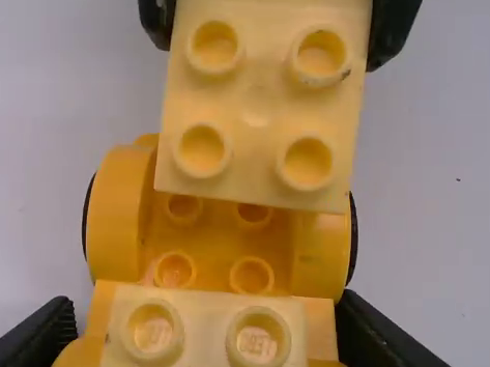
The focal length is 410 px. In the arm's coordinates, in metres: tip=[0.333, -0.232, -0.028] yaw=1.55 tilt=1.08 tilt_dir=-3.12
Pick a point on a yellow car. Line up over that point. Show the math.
Yellow car: at (113, 222)
Spot straight below the gripper: (201, 316)
Offset right in the picture ≈ -0.015 m
Offset up in the picture ≈ 0.012 m
Picture right, in the arm's axes = (cos(yaw), sin(yaw)) = (cos(1.55), sin(1.55)) = (0.021, 1.000)
Picture up, in the arm's axes = (-sin(yaw), cos(yaw)) = (-1.000, 0.021)
Move = offset right × picture right + offset up × picture up = -0.015 × (0.021, 1.000) + 0.012 × (-1.000, 0.021) = (-0.012, -0.015) m
New position = tip + move = (0.333, -0.232) + (-0.012, -0.015) = (0.321, -0.247) m
Length of the move = √((-0.012)² + (-0.015)²) = 0.019 m
Lined up before moving (within 0.02 m)? 0.019 < 0.02, so yes
